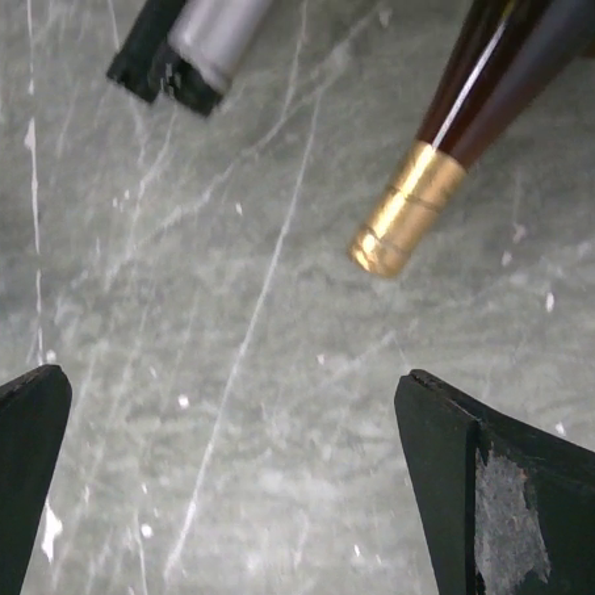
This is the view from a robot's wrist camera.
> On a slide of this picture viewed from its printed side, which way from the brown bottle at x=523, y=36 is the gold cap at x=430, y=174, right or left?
Left
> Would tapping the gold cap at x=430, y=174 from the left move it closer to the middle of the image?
No
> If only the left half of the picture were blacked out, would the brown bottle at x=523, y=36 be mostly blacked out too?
No
